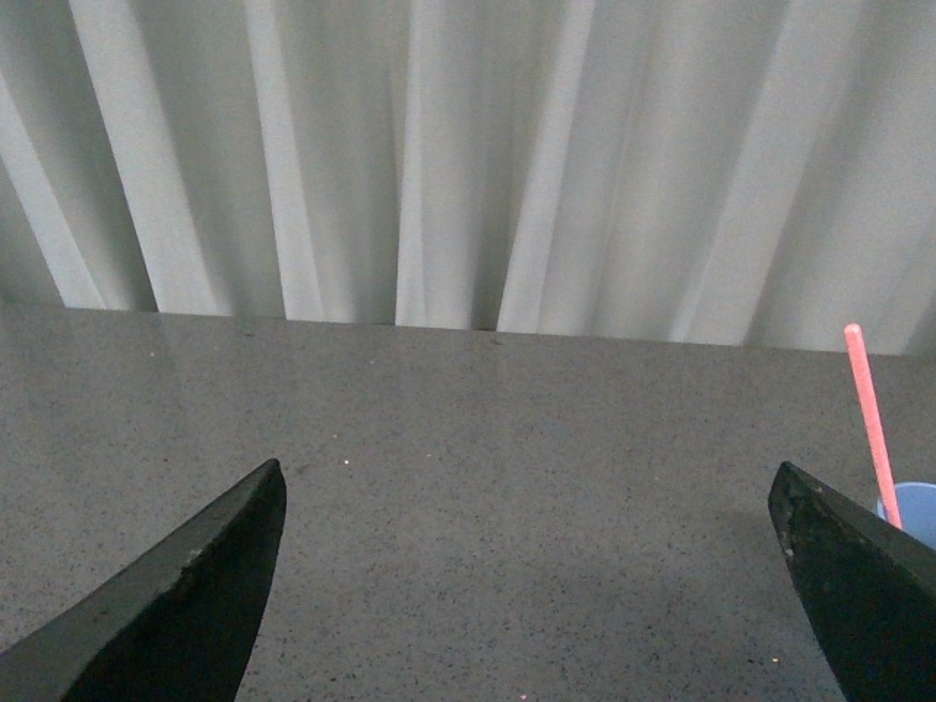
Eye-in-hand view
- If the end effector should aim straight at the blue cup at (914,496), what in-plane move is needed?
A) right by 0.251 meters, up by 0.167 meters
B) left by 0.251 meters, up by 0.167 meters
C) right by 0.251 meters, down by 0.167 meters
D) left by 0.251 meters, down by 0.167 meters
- C
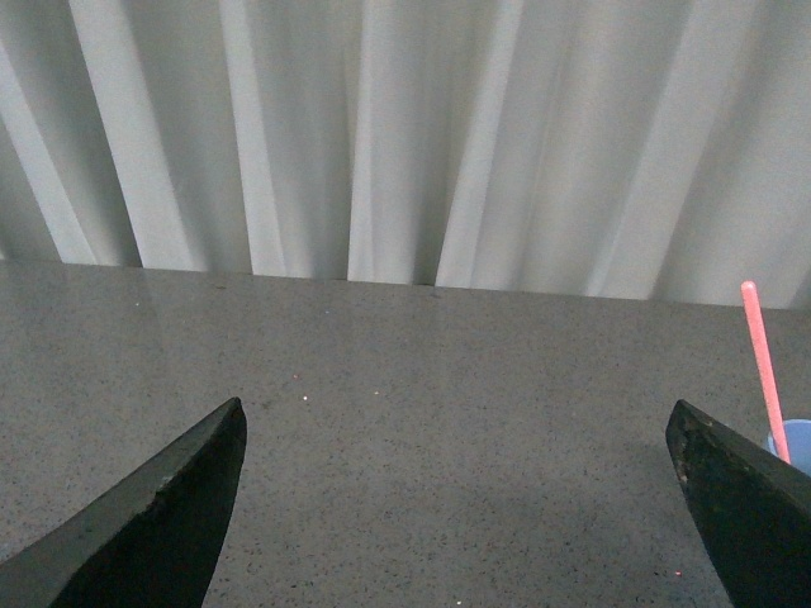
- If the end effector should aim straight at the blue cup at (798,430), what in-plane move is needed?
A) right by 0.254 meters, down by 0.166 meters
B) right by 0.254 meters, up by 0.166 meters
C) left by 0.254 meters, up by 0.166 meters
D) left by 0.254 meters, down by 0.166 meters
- A
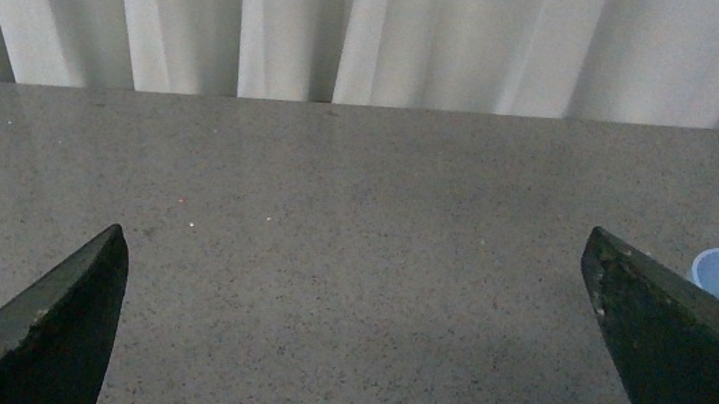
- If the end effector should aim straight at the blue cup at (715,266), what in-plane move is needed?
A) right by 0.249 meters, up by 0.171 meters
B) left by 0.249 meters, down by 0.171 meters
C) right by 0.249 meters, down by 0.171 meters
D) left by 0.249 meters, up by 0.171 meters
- C
